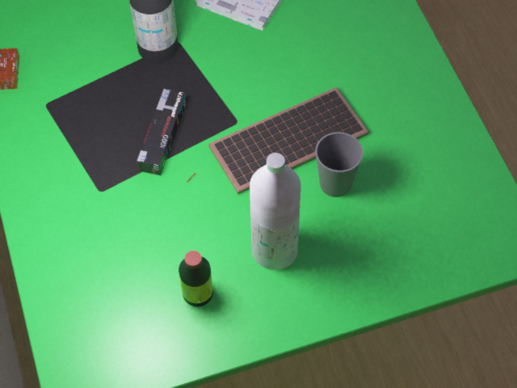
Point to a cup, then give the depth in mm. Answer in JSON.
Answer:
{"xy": [338, 158], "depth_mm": 1985}

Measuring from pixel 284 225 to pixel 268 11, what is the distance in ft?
2.101

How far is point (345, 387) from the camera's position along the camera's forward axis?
267.7cm

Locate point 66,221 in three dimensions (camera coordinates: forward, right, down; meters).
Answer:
(1.963, -0.374, 0.054)

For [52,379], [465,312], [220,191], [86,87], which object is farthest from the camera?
[465,312]

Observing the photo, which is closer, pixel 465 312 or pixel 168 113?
pixel 168 113

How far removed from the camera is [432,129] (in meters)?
2.068

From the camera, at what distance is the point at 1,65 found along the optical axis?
2.129 metres

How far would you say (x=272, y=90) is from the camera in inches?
83.64

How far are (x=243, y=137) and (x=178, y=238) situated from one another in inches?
10.09

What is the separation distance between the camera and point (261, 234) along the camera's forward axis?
180.3 centimetres

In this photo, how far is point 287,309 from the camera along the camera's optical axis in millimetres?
1862

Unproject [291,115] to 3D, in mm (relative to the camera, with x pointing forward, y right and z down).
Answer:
(2070, 67, -162)

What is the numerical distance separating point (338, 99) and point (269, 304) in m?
0.479

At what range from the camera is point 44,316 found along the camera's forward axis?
185.9 cm

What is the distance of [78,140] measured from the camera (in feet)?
6.764

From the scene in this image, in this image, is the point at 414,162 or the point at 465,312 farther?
the point at 465,312

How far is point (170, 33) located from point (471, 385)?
4.145 feet
